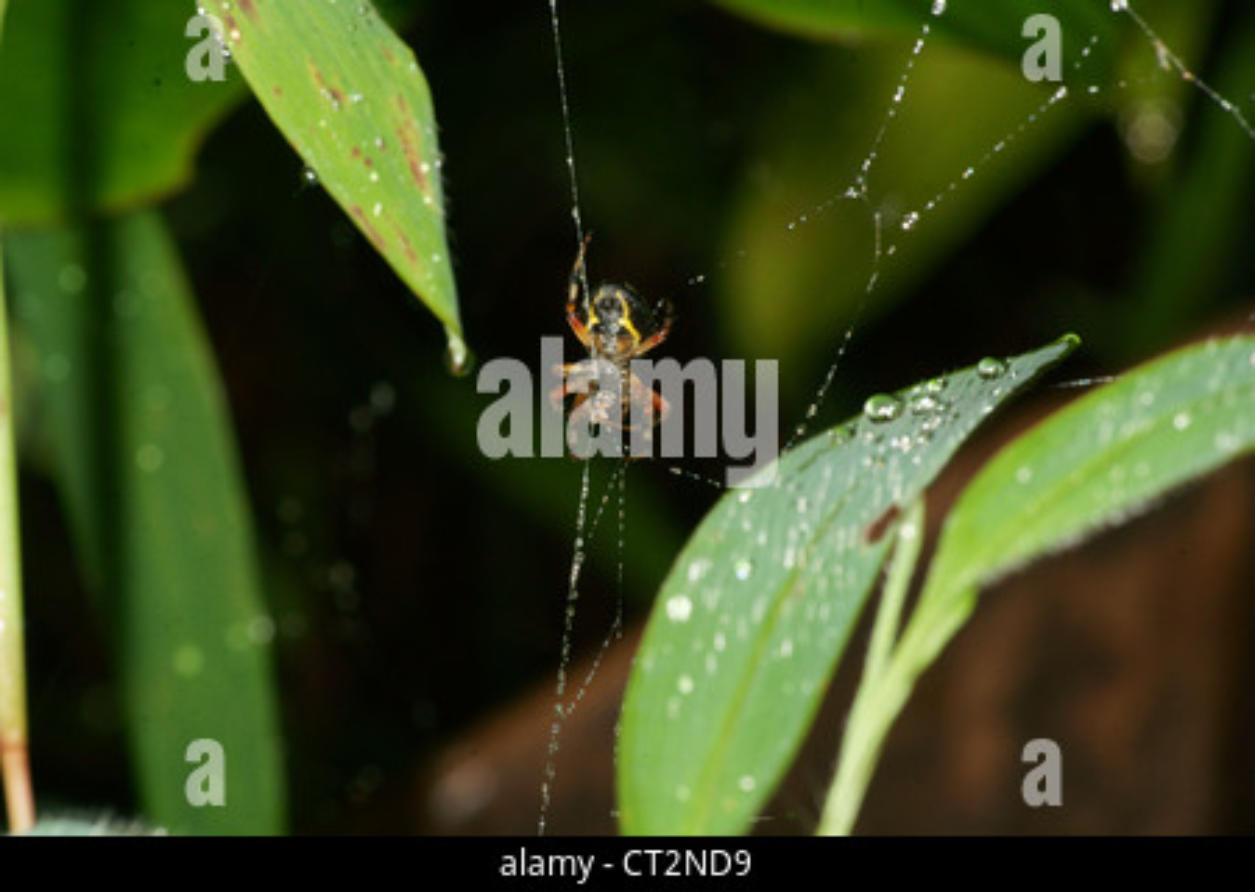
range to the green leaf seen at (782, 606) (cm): 13
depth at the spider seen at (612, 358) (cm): 17
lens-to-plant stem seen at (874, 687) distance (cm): 14
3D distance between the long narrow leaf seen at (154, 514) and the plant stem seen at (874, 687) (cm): 8
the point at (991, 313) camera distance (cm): 24
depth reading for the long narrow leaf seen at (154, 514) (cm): 19
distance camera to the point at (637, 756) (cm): 14
